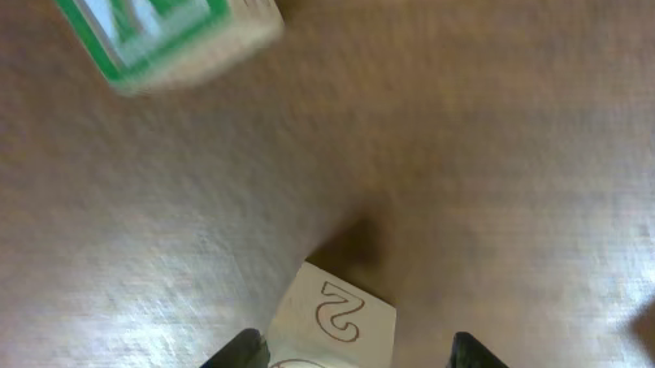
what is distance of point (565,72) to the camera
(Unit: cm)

9.5 centimetres

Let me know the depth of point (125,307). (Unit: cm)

13.8 centimetres

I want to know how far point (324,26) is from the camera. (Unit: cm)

10.3 centimetres

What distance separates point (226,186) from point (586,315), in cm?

10.5 centimetres

